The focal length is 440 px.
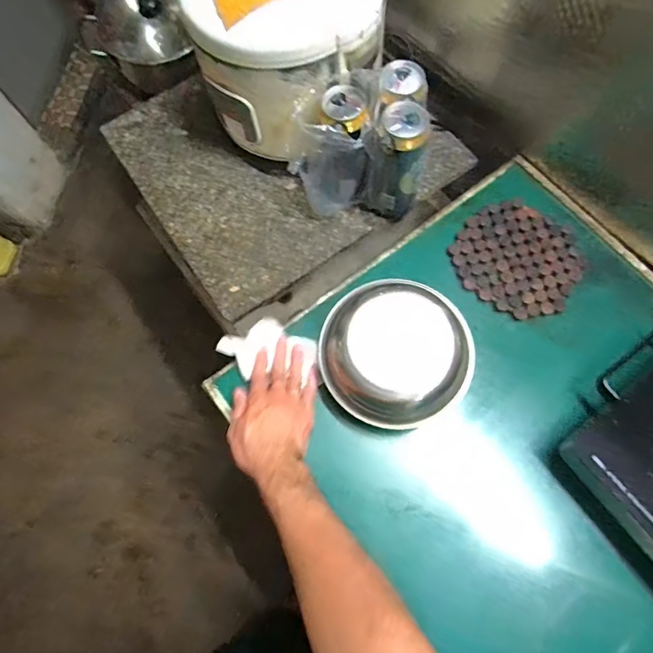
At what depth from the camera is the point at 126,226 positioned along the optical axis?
1.97 m

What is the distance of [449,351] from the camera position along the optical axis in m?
0.49

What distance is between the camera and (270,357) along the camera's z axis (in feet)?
1.90

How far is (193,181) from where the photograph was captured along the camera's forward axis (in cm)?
74.3

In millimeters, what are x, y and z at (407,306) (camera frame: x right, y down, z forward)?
(94, -24, 510)

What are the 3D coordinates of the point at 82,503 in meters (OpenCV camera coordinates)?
(-0.822, 0.598, 1.483)

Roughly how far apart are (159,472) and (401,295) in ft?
4.12

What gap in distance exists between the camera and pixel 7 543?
4.856 feet

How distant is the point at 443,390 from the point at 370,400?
85mm

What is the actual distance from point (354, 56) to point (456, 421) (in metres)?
0.48

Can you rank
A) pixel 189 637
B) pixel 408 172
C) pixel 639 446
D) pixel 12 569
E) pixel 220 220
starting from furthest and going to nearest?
pixel 12 569, pixel 189 637, pixel 220 220, pixel 408 172, pixel 639 446

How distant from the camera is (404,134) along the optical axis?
0.54 meters

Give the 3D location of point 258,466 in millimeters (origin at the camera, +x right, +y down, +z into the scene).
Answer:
(-73, 150, 473)

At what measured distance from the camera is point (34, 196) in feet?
5.89

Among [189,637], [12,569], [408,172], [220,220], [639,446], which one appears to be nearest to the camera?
[639,446]

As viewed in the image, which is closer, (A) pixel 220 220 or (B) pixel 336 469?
(B) pixel 336 469

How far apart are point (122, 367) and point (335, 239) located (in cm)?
119.3

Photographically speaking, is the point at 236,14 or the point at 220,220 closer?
the point at 236,14

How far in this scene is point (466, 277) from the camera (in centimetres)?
62.6

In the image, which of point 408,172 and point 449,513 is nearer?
point 449,513

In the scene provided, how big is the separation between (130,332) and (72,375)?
0.851ft

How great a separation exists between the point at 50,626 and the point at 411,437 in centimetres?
153.1

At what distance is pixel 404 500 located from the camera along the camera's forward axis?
1.755 ft
